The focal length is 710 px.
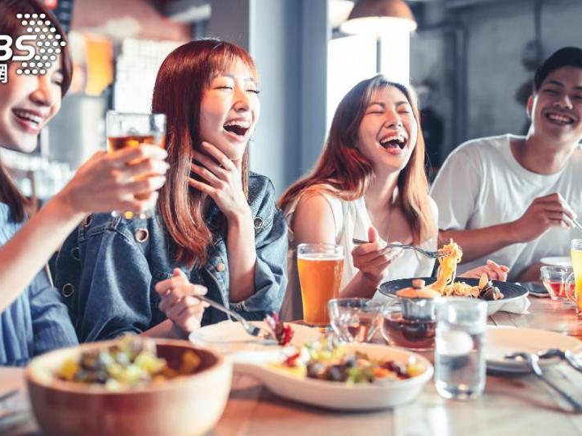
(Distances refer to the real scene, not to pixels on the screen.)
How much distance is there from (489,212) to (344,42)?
3174mm

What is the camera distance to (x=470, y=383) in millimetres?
1155

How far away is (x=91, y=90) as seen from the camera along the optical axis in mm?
7497

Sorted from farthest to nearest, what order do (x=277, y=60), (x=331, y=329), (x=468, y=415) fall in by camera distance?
(x=277, y=60) → (x=331, y=329) → (x=468, y=415)

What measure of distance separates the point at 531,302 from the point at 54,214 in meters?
1.36

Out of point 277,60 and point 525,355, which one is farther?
point 277,60

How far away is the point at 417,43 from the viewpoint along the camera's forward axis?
749 cm

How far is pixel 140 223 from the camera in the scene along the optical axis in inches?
73.3

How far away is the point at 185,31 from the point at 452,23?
3.09 metres

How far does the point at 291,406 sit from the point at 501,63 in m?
6.46

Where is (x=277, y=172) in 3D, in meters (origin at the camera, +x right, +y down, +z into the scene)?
(-0.08, -0.26, 4.07)

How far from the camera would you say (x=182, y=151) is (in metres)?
1.88

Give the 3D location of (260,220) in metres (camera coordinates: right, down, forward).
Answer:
(-0.09, 0.01, 2.13)

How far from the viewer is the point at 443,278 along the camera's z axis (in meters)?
1.87

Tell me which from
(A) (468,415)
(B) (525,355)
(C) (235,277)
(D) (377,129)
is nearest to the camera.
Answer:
(A) (468,415)

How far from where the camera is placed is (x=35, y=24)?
61.9 inches

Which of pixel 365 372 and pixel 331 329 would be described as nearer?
pixel 365 372

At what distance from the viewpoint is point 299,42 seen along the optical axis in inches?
158

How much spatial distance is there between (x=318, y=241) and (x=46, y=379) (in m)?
1.53

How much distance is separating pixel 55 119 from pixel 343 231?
5.30 metres

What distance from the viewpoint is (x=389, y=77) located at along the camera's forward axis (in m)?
2.63

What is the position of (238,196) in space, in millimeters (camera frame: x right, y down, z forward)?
(-143, -58, 1909)

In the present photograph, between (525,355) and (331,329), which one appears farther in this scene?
(331,329)
